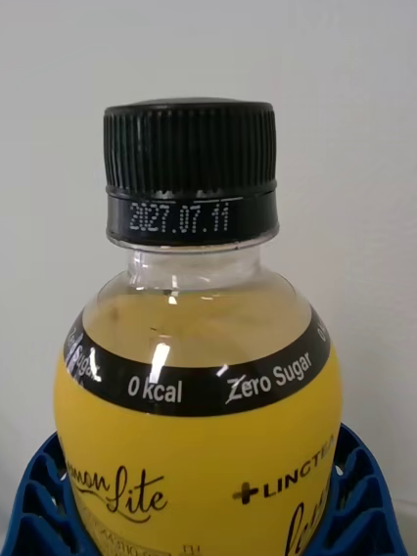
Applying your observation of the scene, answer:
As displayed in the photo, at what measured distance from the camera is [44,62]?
0.258 m

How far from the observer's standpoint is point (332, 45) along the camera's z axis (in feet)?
0.607

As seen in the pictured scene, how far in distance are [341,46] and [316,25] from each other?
1.6 cm

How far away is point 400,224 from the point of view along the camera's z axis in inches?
7.48

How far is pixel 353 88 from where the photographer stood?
0.612 ft

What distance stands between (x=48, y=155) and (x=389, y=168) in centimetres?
22.8

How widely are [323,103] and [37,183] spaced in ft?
0.697

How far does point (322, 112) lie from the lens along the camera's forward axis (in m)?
0.194

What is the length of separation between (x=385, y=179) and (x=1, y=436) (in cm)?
46.6

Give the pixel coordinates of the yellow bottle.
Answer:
(198, 436)

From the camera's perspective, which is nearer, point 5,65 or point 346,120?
point 346,120

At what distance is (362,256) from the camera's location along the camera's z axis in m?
0.203

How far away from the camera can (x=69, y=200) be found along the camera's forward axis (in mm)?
283

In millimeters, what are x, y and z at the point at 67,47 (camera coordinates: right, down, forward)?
(-92, -151, 247)

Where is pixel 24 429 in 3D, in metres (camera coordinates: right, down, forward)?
(-0.195, 0.161, 0.402)

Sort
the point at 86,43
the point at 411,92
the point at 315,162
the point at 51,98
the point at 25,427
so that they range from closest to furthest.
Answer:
the point at 411,92 < the point at 315,162 < the point at 86,43 < the point at 51,98 < the point at 25,427

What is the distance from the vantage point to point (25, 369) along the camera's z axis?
14.37 inches

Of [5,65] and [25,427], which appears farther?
[25,427]
